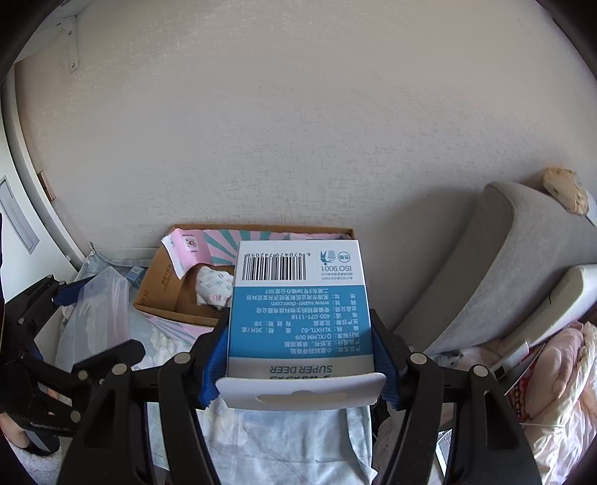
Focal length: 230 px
Query: How far is the spot at pixel 185,235 from where the picture was taken? Tell me briefly.
Result: It's about 0.361 m away.
Query: Find the depth of the spot at pixel 236,228. Tell me briefly.
Result: It's about 0.362 m away.
Query: Which is nearest the camera out of the spot at pixel 314,100 and the spot at pixel 269,177? Tell me briefly.
Result: The spot at pixel 314,100, it seems.
Query: whats closer to the camera the spot at pixel 377,348 or the spot at pixel 115,158
Tell me briefly.
Result: That would be the spot at pixel 377,348.
Query: what depth is the spot at pixel 224,61 at
Tell me briefly.
Result: Close to 0.186 m.
Query: Estimate, in the real 3D scene, the distance from the spot at pixel 185,235 to the spot at pixel 377,348. Tell me briefly.
Result: Roughly 0.360 m in a straight line.
